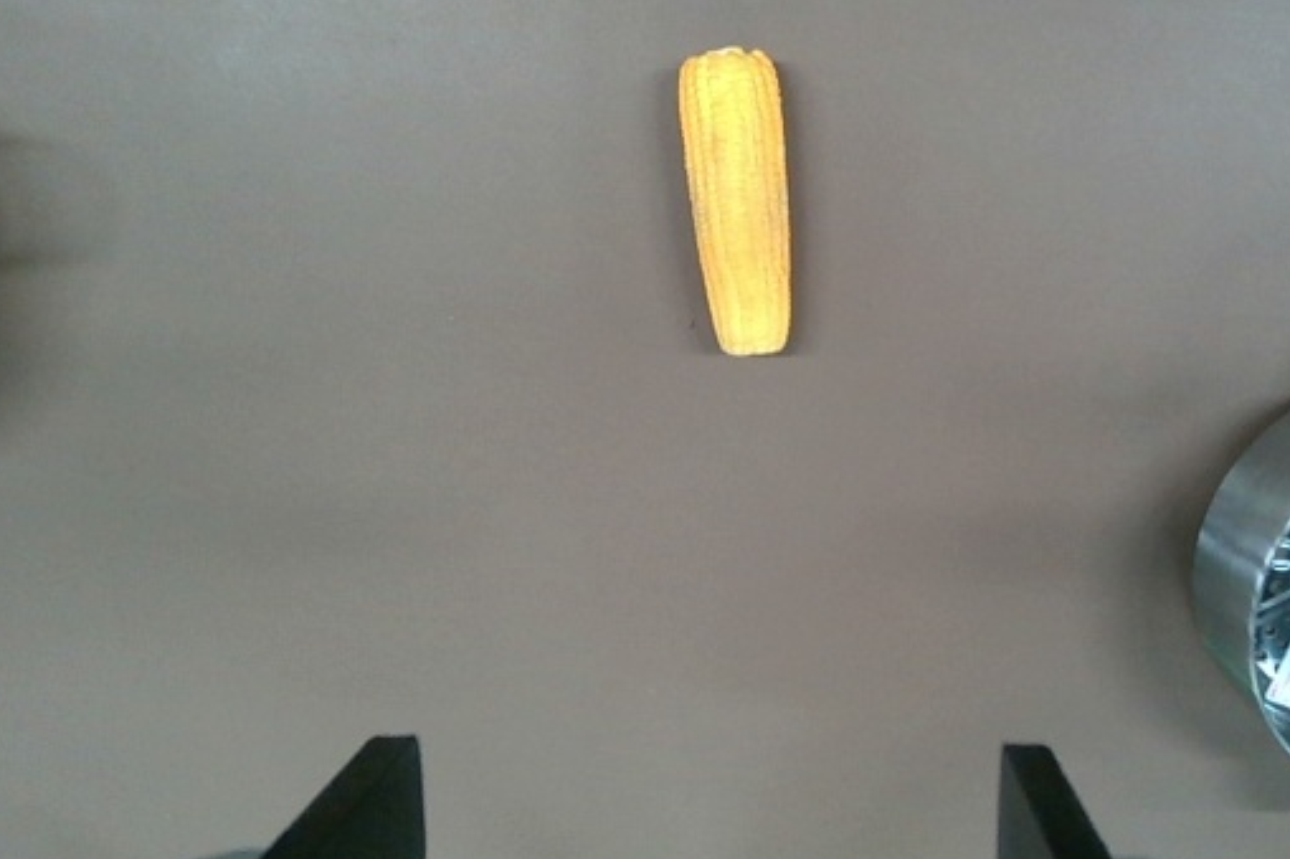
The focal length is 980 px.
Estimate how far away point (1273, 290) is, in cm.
54.5
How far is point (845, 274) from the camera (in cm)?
54.1
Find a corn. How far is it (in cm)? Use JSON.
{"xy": [731, 112], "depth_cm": 47.6}
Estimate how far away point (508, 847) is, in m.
0.64
